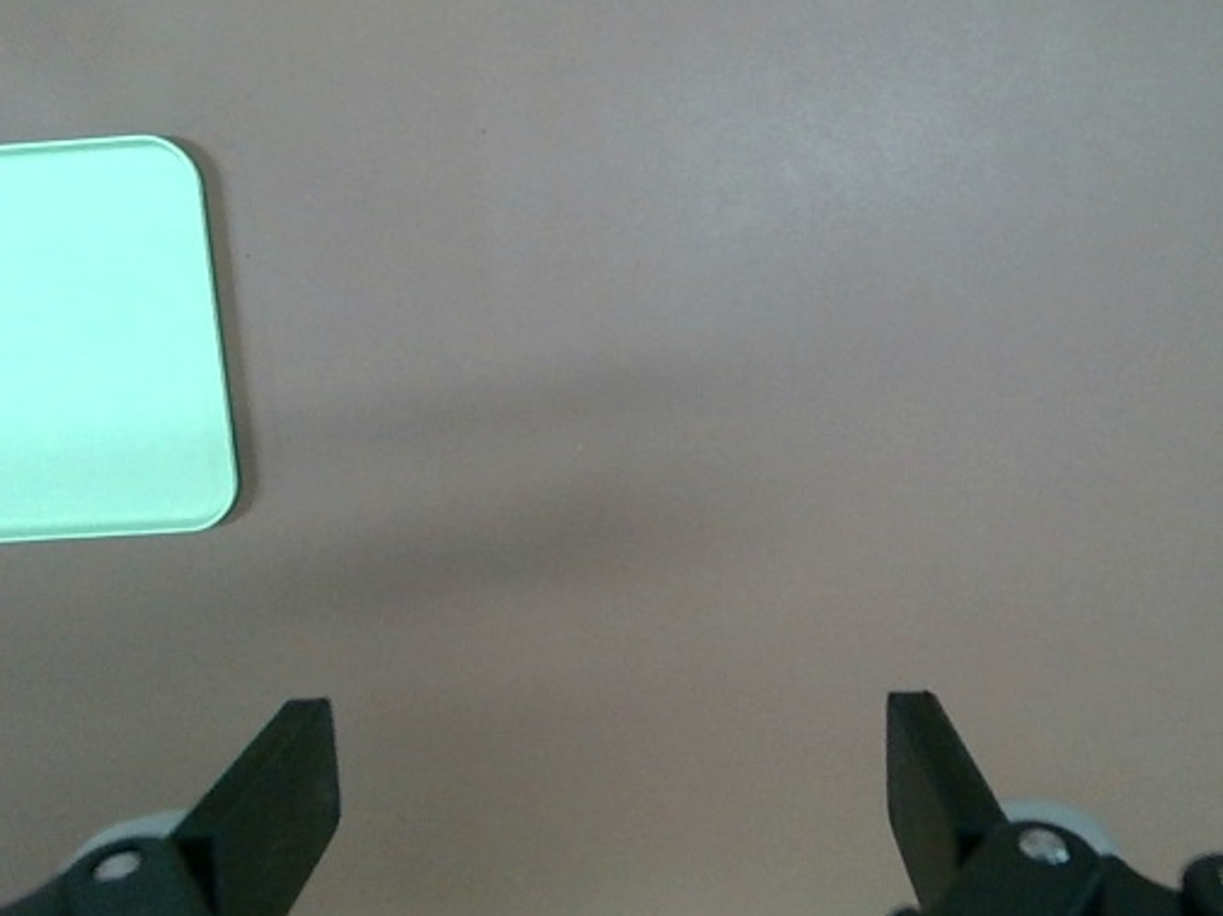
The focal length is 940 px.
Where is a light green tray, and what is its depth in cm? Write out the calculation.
Location: (56, 338)
Opposite edges: (44, 144), (66, 536)
Apparent size = sqrt((66 - 44)**2 + (536 - 144)**2) = 393 px
Physical size ~ 26.6 cm
Distance from the camera = focal length * physical size / apparent size = 940 * 26.6 / 393 = 63.6 cm
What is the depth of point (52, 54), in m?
0.607
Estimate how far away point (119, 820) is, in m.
0.673
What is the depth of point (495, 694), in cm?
65.4
